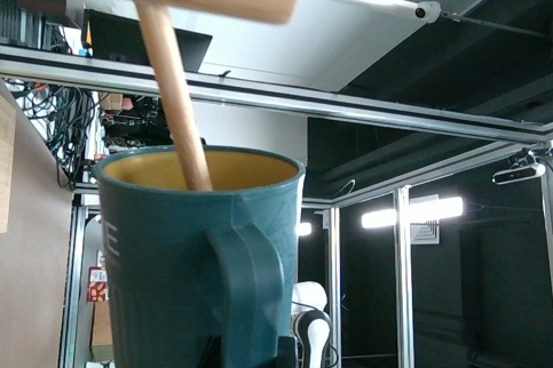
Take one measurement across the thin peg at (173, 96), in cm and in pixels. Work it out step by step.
Actual span: about 1.0 cm
Opposite edges: (160, 100), (189, 92)
Span in pixels = sqrt((189 - 160)^2 + (100 - 92)^2) = 30 px
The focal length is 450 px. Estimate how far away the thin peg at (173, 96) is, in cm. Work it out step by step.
Distance from the camera = focal length * actual span / span in pixels = 450 * 1.0 / 30 = 15.0 cm
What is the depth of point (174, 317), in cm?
14.3
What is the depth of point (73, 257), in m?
1.960
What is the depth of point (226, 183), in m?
0.203
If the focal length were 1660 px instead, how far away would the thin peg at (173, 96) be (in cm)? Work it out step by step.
Distance from the camera = focal length * actual span / span in pixels = 1660 * 1.0 / 30 = 55.3 cm
